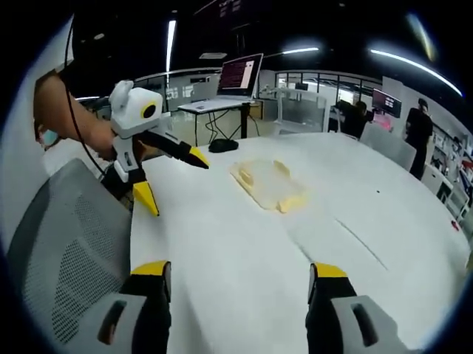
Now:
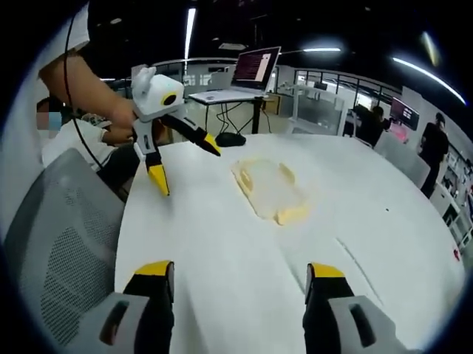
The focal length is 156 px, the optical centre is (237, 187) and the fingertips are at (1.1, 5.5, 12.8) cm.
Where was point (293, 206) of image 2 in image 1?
[293, 196]
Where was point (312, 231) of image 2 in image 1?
[313, 216]
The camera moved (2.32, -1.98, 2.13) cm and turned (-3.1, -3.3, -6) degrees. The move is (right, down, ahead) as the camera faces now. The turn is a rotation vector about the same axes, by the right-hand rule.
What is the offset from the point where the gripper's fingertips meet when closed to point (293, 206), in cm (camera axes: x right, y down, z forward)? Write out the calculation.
Match in image 1: (293, 196)
Lens distortion: small
Without the rotation = (293, 196) rotated by (3.1, 3.3, 6) degrees = (302, 194)
Disparity in y = 194 − 206 = -12 px
Pixels from centre = 194 − 187 = 7 px
Depth = (focal length × move down − pixels from centre × move ahead) ÷ disparity = (156 × (-1.98) − 7 × 2.13) ÷ (-12) = (-308.88 − 14.91) ÷ (-12) = -323.79 ÷ (-12) = 27.0 cm
Right of the camera ≈ 10.2 cm
Down from the camera ≈ 3.4 cm
Offset = (right, down, depth) − fingertips = (10.2, 3.4, 27.0) − (1.1, 5.5, 12.8) = (9.1, -2.1, 14.2) cm
If I closed now, would that point be between the fingertips? no
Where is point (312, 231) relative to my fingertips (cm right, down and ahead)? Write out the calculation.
Match in image 1: (313, 216)
Lens distortion: too large to triangulate
Estimated depth ≈ 22.8 cm
Right of the camera ≈ 12.4 cm
Down from the camera ≈ 7.3 cm
Offset = (right, down, depth) − fingertips = (12.4, 7.3, 22.8) − (1.1, 5.5, 12.8) = (11.3, 1.8, 10.0) cm
If I closed now, would that point be between the fingertips? no
